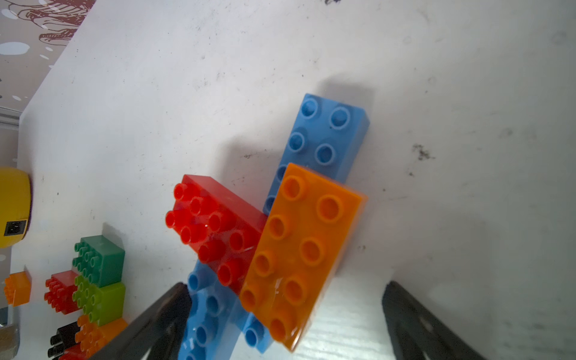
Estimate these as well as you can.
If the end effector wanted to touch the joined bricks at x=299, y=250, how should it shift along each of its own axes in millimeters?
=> 5 to the right; 29 up; 3 back
